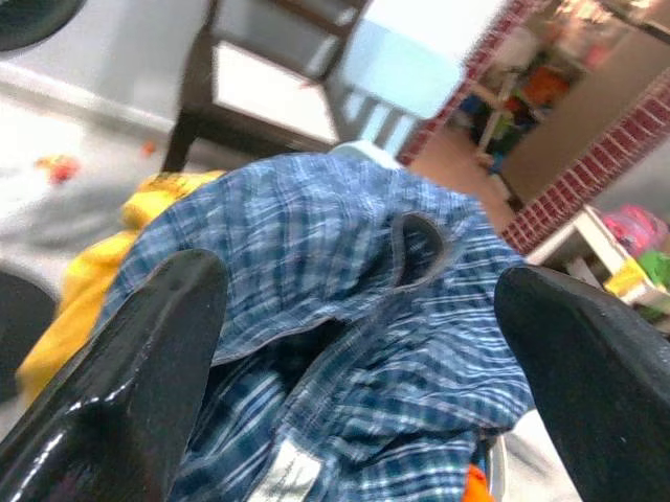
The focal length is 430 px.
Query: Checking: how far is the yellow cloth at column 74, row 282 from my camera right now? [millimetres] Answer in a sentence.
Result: I'd estimate 267 millimeters.
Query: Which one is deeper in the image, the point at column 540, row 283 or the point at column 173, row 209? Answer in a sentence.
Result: The point at column 173, row 209 is the more distant one.
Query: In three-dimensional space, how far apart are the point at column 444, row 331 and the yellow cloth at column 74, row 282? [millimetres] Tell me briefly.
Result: Roughly 271 millimeters.
